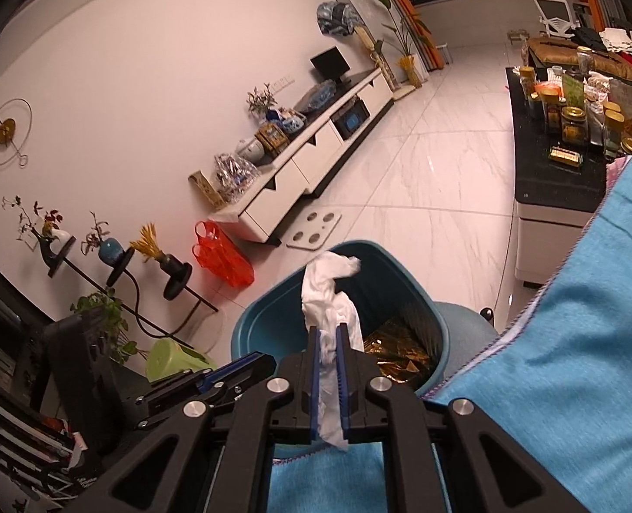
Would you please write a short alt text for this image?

A gripper holding a white tissue above a bin in a tiled living room.

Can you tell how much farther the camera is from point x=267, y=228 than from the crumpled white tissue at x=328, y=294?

Point x=267, y=228 sits 143.1 centimetres further back.

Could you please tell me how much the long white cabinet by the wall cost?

Sorry, the photo can't tell me its price.

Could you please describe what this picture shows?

A gripper holds a crumpled white tissue over an open bin in a living room with a shiny tiled floor, a long white cabinet and a blue cloth in the foreground.

